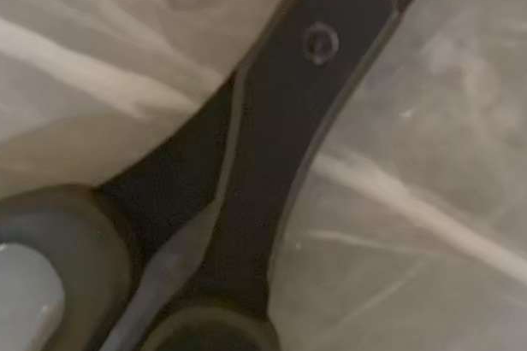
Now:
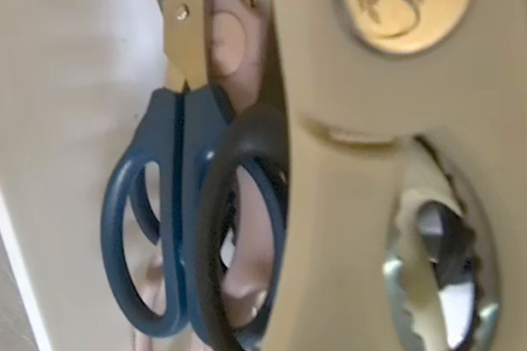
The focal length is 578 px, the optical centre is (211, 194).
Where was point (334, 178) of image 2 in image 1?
moved
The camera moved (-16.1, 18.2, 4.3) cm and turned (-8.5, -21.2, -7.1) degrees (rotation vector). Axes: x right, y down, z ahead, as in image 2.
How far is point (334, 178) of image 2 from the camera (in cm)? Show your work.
Match in image 1: it moved, so can't triangulate
Depth by eye ≈ 7.2 cm
